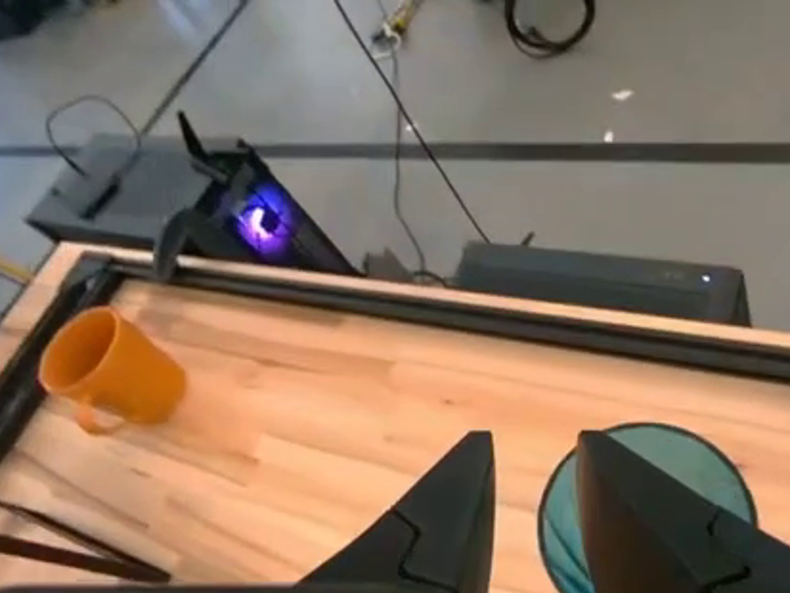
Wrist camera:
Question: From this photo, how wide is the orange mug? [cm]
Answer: 12.1

